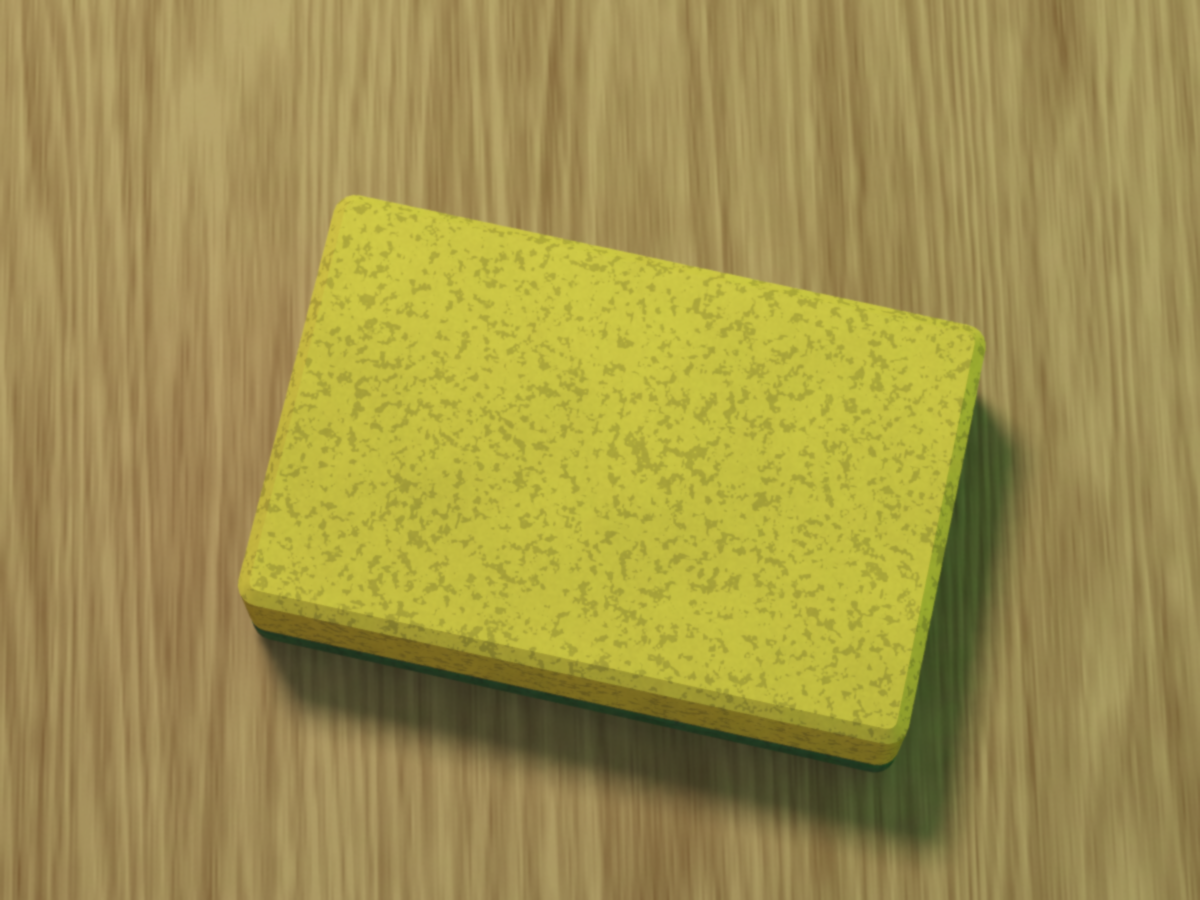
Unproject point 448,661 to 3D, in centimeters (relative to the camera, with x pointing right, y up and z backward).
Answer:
(-2.4, -3.4, -56.4)

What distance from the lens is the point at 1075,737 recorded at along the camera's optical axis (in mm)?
577

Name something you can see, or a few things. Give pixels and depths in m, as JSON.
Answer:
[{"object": "sponge", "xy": [614, 483], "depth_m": 0.560}]

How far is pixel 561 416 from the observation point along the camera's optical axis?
56.2cm

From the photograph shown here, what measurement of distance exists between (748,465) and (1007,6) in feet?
0.34

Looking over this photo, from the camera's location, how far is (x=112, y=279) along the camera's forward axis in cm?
59.8

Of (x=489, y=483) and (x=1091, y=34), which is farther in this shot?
(x=1091, y=34)

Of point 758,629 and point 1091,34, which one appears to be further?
point 1091,34

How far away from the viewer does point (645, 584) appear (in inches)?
21.86

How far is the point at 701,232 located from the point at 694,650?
8.3 cm

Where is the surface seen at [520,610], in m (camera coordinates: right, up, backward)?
(-0.012, -0.025, -0.554)

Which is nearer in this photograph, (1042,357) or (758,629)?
(758,629)

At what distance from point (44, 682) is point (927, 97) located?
0.18m

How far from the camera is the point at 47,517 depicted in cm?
58.7

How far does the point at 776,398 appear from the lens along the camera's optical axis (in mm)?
563

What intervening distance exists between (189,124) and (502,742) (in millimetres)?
120

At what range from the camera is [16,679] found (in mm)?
579

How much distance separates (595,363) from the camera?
1.853 feet
